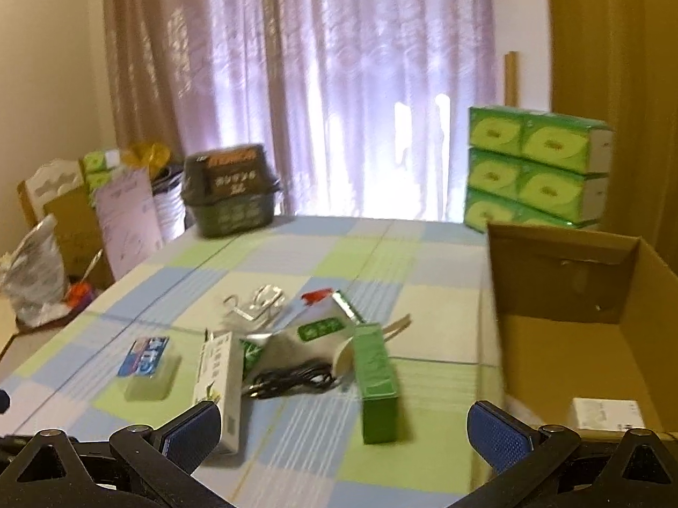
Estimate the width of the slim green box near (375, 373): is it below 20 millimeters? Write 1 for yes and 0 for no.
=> 0
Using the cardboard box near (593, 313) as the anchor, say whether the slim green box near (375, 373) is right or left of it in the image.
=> left
